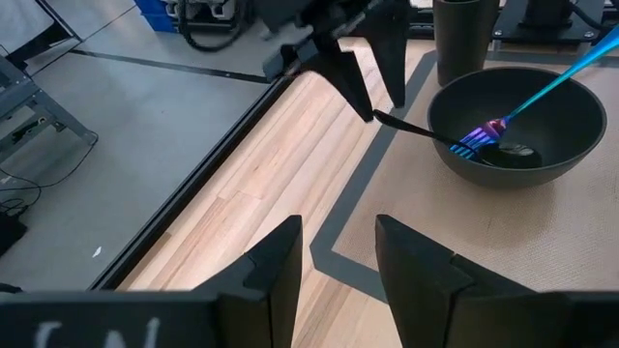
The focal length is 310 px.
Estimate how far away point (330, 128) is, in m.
0.476
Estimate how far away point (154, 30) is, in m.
3.599
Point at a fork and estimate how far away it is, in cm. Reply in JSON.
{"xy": [486, 134], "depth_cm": 34.7}
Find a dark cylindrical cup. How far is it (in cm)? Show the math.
Position in the image: (465, 17)
Endpoints: (435, 43), (488, 43)
Apparent size = 488 - 435 = 53 px
Actual size: about 6.4 cm
Depth = focal length * actual size / apparent size = 310 * 6.4 / 53 = 37.4 cm
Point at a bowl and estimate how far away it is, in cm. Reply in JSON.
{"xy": [559, 127], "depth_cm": 32.1}
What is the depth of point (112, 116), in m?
2.555
